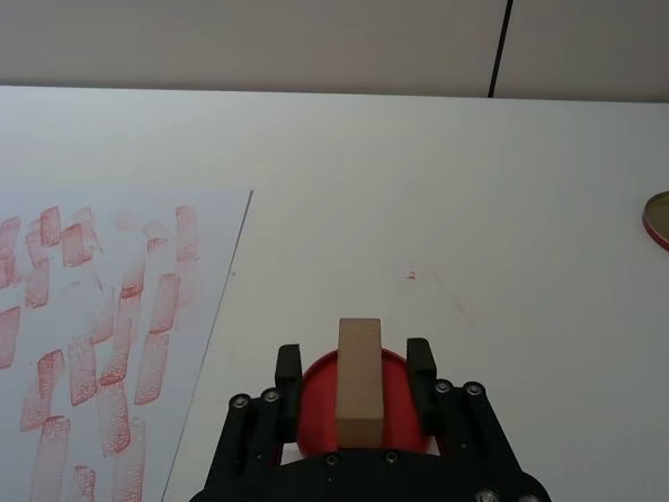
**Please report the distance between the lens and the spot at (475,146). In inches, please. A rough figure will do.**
14 inches

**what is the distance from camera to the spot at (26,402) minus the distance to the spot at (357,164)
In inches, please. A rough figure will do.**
-5 inches

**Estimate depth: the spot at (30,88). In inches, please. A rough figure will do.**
17 inches

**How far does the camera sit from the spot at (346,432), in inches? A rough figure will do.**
6 inches

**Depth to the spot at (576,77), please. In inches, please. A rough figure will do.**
15 inches

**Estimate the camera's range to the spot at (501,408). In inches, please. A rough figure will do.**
8 inches

